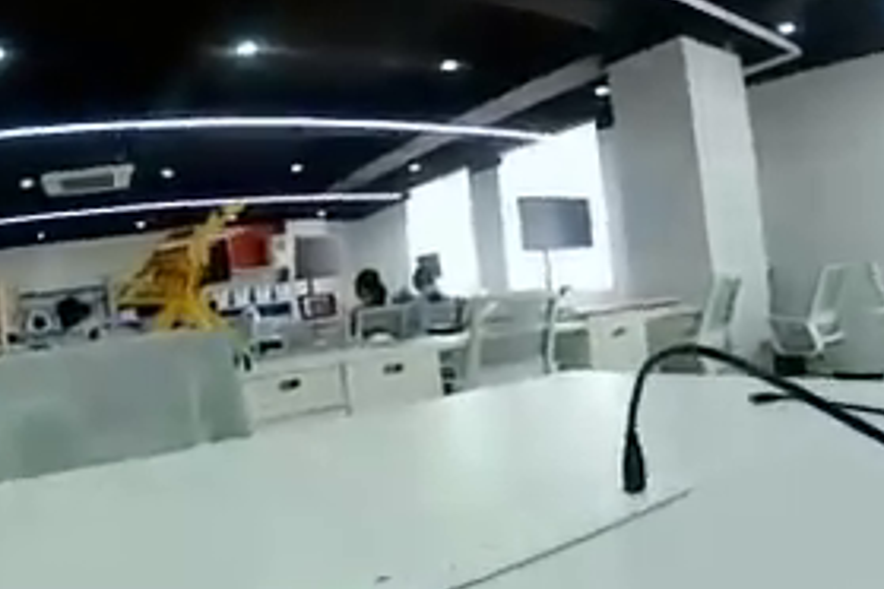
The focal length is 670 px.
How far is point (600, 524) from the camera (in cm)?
41.3
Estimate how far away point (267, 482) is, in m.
0.58
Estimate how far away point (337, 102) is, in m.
4.93
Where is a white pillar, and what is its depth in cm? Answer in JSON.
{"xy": [689, 182], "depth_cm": 408.5}
